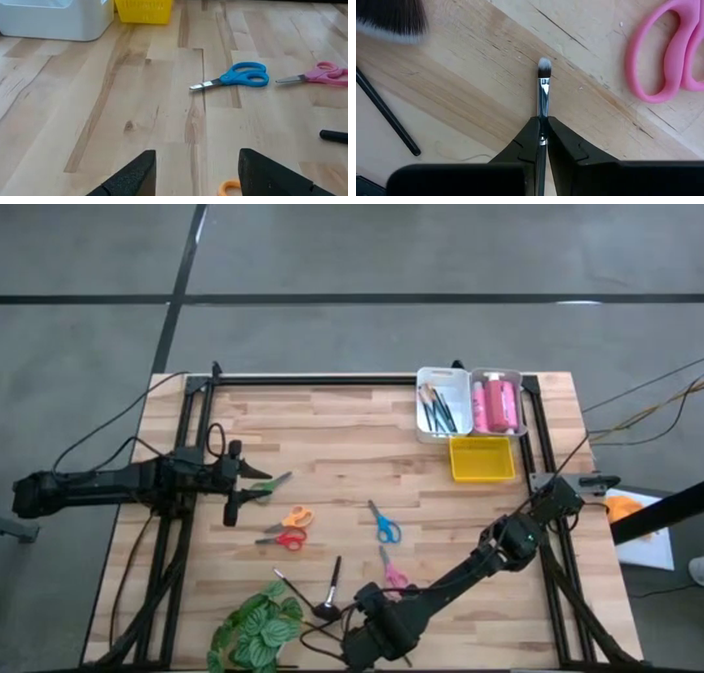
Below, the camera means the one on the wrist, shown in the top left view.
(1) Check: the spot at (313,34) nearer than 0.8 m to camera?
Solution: yes
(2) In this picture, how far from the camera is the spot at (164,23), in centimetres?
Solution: 54.0 cm
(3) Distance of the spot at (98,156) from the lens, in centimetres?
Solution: 26.9 cm
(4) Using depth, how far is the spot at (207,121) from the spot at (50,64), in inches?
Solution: 9.9 in
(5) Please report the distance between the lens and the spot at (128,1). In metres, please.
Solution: 0.507 m
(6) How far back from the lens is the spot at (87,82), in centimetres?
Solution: 37.5 cm
